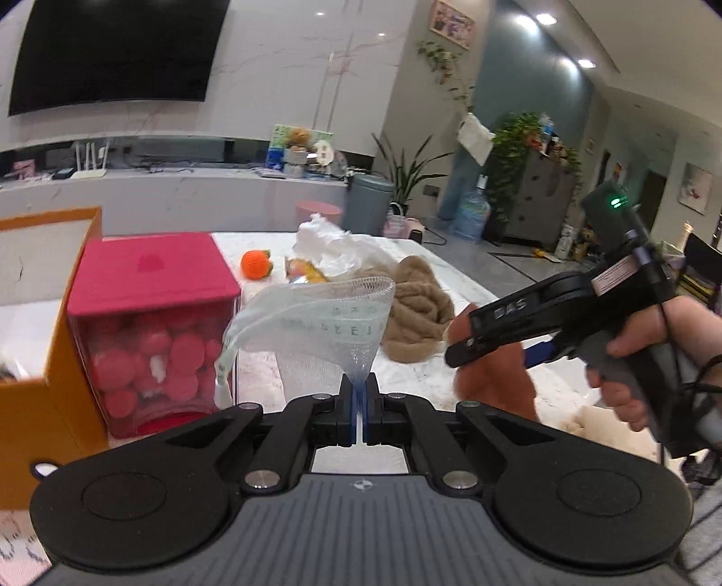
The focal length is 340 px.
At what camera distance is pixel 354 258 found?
40.6cm

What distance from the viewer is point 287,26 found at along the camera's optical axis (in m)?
1.352

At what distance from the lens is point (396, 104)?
1.954 meters

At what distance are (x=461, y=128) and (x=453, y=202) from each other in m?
0.640

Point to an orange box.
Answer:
[41, 325]

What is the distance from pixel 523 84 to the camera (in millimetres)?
2345

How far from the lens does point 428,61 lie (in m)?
1.861

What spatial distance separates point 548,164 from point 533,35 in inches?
51.99

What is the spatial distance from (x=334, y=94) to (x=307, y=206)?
0.814 meters

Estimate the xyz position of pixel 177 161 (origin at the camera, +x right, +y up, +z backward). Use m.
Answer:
(-0.996, 0.763, -1.518)

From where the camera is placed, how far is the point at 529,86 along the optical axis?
238.7 cm

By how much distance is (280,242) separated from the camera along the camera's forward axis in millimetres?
600

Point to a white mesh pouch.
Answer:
[334,325]

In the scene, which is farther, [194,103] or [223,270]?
[194,103]

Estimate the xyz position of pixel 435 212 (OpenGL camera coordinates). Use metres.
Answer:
(0.594, 0.737, -2.641)

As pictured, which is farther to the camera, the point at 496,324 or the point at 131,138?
the point at 131,138

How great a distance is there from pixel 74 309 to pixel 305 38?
6.469ft

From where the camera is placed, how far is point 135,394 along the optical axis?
193 millimetres

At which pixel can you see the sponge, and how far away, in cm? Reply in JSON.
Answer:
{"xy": [497, 388], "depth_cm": 24.1}
